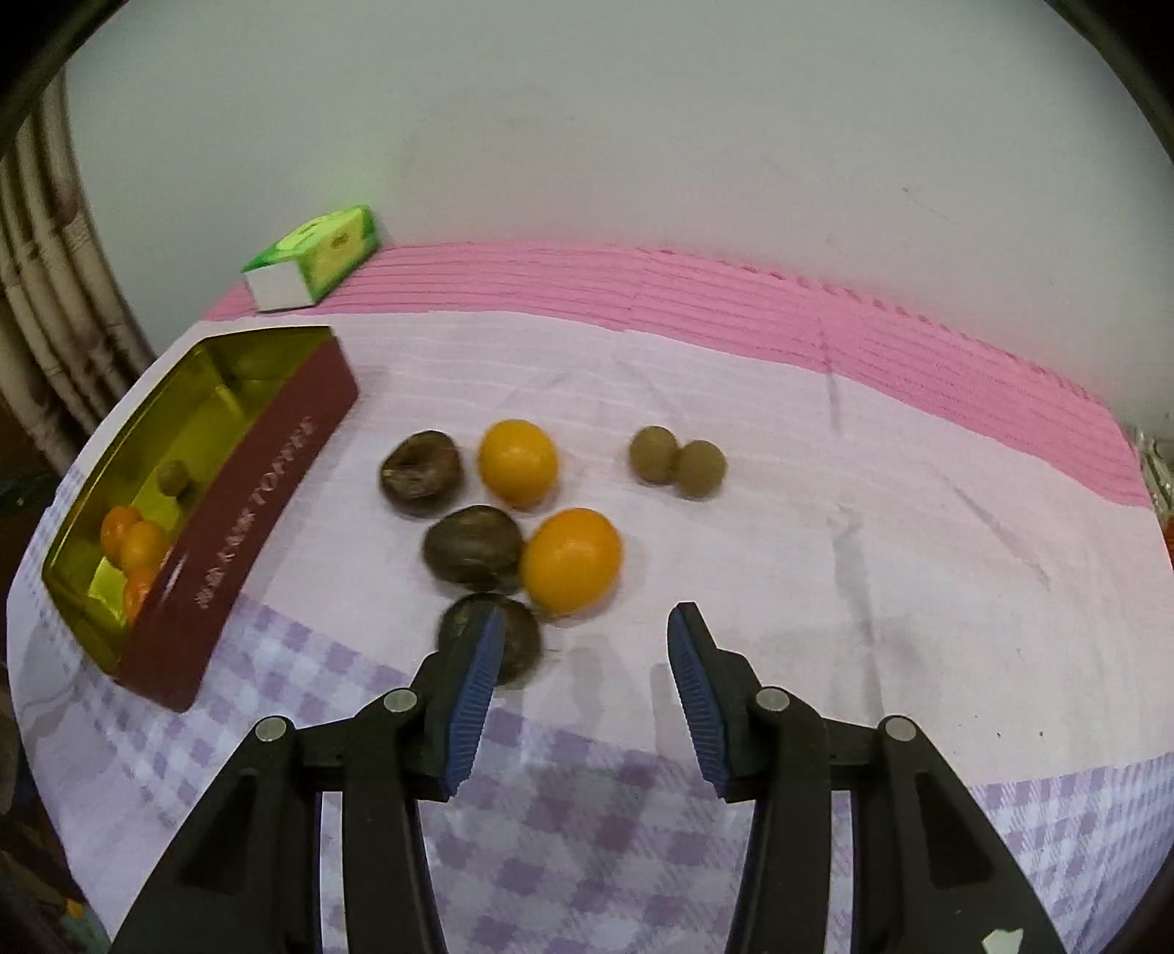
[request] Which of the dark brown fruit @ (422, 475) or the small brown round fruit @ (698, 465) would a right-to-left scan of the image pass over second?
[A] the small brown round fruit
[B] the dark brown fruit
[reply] [B]
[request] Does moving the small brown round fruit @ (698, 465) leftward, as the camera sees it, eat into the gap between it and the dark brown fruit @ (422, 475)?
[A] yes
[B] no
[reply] [A]
